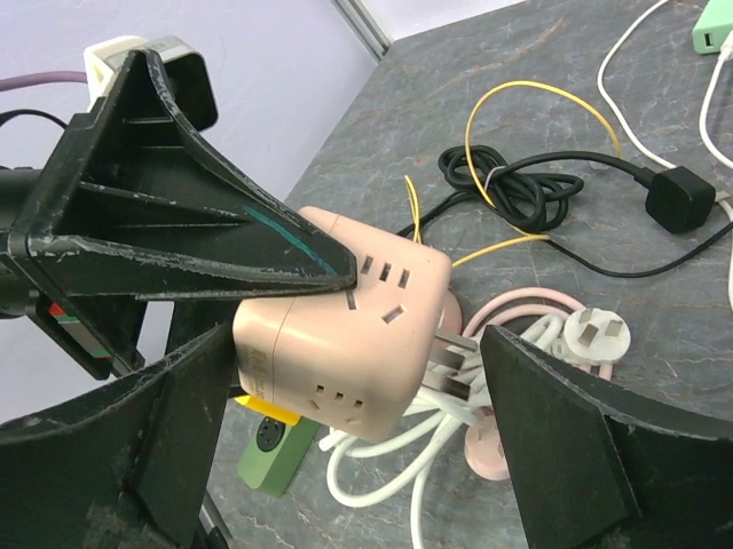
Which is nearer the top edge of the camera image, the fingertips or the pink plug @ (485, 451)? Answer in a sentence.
The fingertips are nearer the top of the camera image than the pink plug @ (485, 451).
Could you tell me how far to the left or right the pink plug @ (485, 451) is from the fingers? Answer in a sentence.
The left-right offset of the pink plug @ (485, 451) with respect to the end effector is 7.7 cm right.
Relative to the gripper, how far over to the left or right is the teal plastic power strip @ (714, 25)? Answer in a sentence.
Taken left-right from the claw, the teal plastic power strip @ (714, 25) is located 26.9 cm right.
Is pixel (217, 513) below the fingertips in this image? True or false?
True.
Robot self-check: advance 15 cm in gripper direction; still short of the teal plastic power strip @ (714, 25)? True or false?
true
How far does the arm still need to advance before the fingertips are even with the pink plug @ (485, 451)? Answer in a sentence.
Measured along the approach axis, the fingertips are short of the pink plug @ (485, 451) by 1.5 cm.
